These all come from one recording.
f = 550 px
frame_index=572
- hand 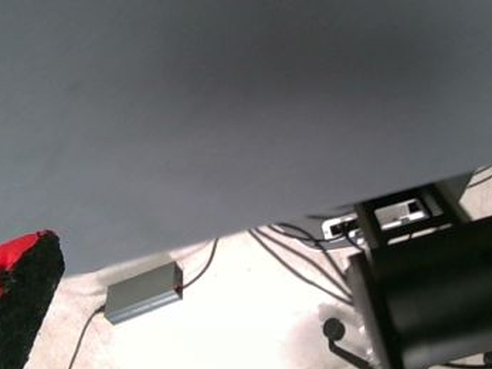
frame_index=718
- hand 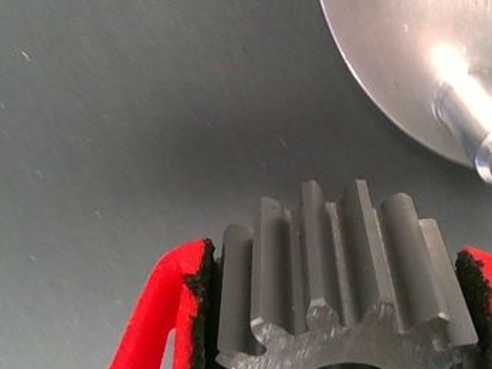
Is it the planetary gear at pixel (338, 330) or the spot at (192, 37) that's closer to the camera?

planetary gear at pixel (338, 330)

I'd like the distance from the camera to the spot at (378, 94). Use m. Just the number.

0.121

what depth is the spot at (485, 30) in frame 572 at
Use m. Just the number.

0.186

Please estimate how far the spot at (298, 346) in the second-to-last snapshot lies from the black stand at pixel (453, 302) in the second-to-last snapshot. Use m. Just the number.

1.414

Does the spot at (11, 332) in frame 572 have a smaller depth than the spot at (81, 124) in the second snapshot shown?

yep

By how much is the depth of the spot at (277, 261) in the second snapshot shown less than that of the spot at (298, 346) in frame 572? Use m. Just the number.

1.769

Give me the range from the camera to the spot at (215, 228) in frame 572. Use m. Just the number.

0.237

